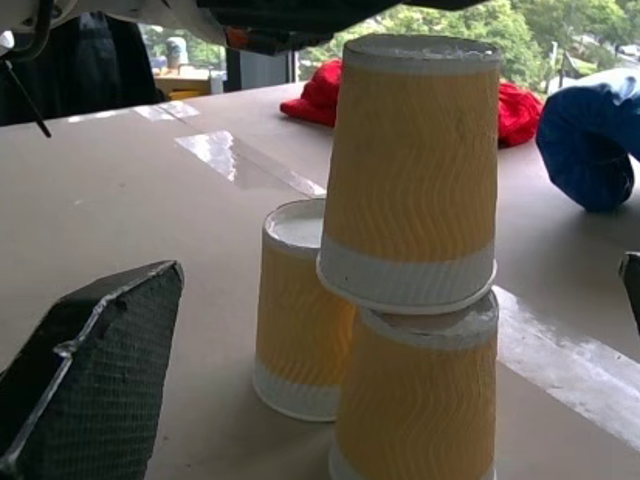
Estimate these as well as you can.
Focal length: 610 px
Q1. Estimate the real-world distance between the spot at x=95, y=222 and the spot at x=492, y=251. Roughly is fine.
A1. about 14 inches

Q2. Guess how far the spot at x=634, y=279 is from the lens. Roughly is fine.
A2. about 4 inches

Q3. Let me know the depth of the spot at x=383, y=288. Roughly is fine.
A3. about 8 inches

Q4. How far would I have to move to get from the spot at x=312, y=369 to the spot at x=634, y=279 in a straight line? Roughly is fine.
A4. about 7 inches

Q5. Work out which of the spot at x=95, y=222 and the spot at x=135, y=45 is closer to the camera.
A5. the spot at x=95, y=222

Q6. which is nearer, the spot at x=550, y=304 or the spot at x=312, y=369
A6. the spot at x=312, y=369

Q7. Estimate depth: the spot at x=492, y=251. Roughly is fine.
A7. about 8 inches

